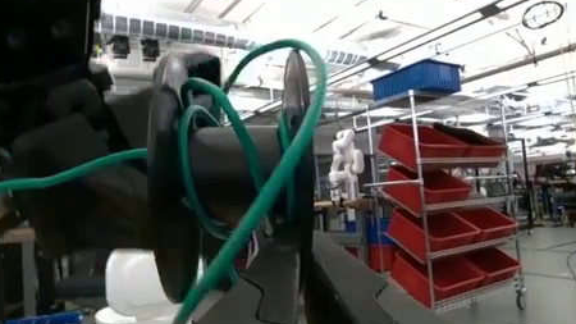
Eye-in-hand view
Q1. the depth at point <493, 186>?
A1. 3592 millimetres

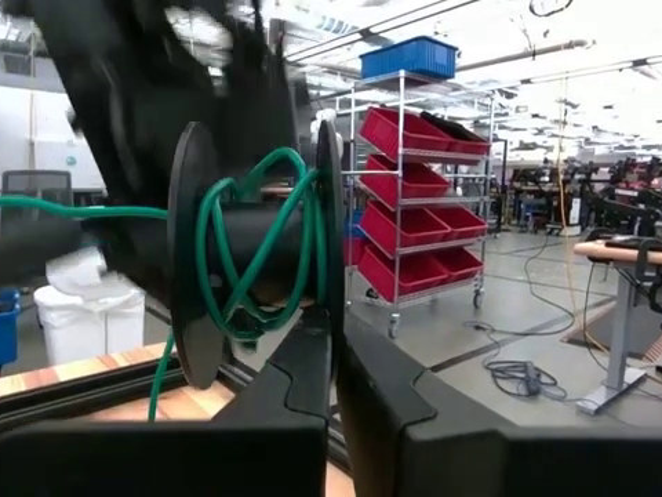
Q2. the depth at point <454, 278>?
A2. 3516 millimetres

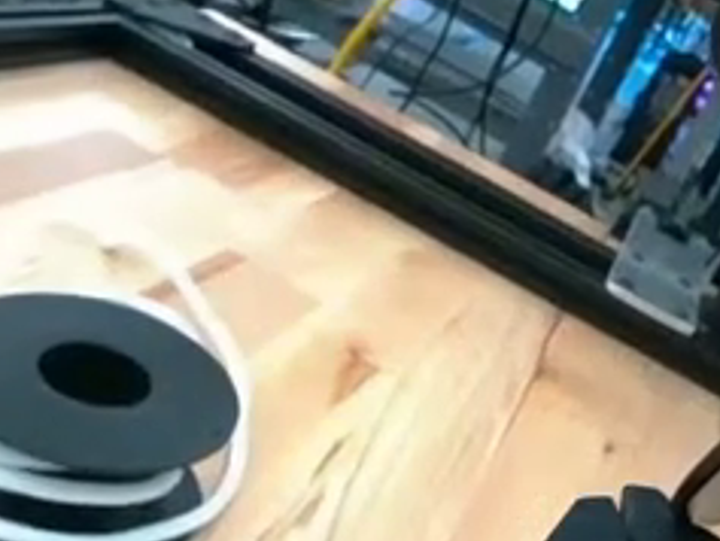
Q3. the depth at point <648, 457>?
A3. 387 millimetres

